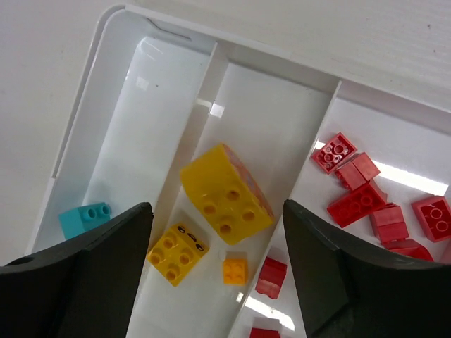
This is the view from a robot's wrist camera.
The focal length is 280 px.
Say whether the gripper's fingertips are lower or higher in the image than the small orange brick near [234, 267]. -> Higher.
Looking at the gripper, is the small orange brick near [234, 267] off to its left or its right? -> right
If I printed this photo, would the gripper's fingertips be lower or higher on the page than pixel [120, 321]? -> Higher.
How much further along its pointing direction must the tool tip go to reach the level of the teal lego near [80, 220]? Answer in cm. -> 2.2
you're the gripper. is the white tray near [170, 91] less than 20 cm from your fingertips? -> Yep.
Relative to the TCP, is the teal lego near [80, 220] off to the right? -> Nope.
